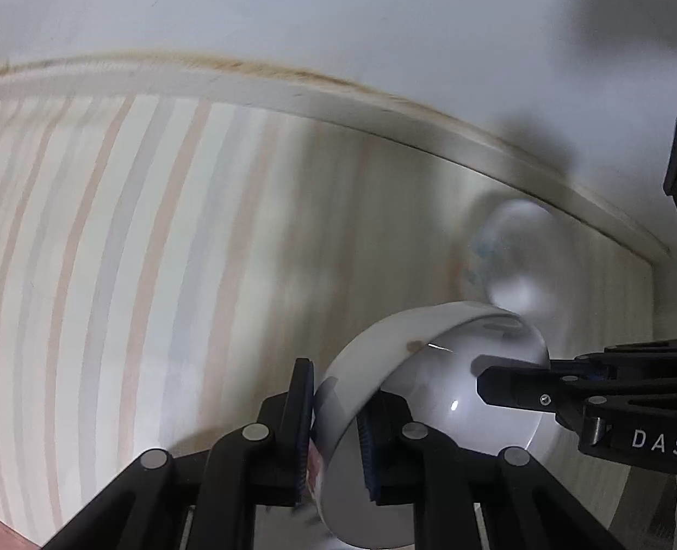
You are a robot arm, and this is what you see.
Question: closer one? pixel (125,365) / pixel (242,139)
Answer: pixel (125,365)

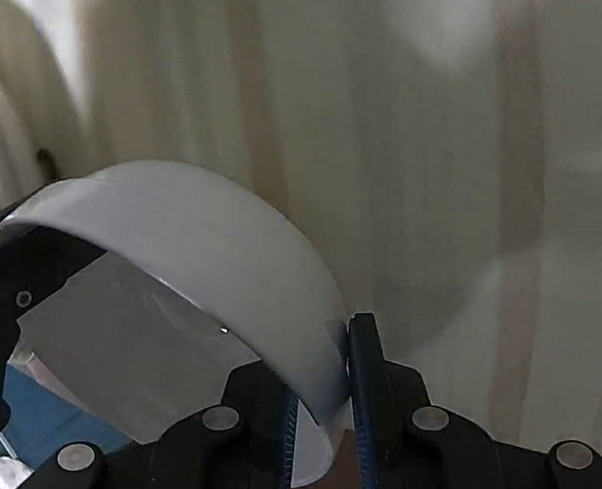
Question: closer one? pixel (318,113) / pixel (141,224)
Answer: pixel (141,224)

